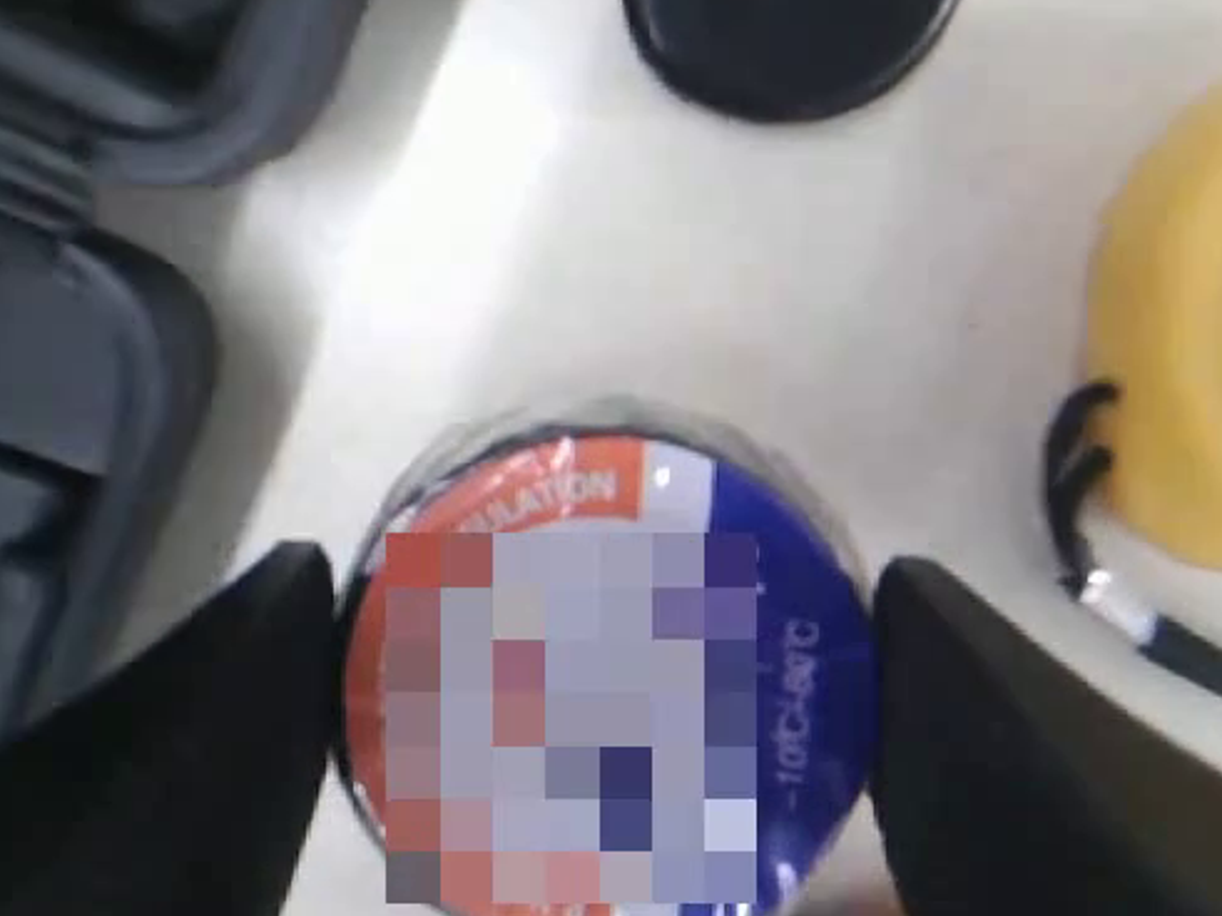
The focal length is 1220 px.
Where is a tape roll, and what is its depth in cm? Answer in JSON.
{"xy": [615, 683], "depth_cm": 11.5}
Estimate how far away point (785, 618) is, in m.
0.11
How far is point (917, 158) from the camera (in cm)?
14.6
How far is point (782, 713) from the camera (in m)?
0.12
